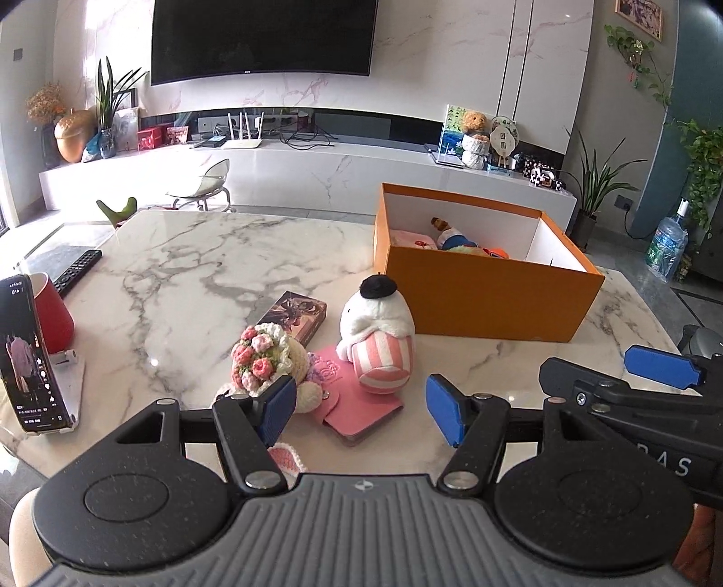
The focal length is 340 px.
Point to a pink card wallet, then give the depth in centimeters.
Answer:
(362, 411), 29.3 centimeters

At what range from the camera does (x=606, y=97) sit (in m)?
1.33

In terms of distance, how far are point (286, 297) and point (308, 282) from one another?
0.07 m

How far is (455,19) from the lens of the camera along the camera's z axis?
1.19 meters

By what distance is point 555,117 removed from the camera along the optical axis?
1460 mm

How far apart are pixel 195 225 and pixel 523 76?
1.75 meters

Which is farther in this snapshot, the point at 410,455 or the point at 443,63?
the point at 443,63

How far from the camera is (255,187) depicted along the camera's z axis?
1.56m

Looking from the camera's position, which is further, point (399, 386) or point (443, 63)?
point (443, 63)

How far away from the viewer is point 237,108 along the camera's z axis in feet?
5.01

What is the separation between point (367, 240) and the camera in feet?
1.95

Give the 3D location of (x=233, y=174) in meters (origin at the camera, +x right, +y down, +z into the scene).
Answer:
(-0.646, -0.634, 1.512)

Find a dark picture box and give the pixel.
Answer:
(301, 316)

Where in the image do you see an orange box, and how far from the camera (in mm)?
(487, 297), 378 mm

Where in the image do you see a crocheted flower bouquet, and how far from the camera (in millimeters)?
[266,357], 250 millimeters

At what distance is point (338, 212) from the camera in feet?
5.36

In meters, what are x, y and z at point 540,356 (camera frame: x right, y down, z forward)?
(0.237, 0.073, 0.401)

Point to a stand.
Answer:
(72, 384)

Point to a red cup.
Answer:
(52,311)

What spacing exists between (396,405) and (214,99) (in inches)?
74.62

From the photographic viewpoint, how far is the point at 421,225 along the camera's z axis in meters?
0.54

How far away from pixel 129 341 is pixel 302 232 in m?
0.35

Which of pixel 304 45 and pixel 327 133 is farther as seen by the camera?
pixel 327 133
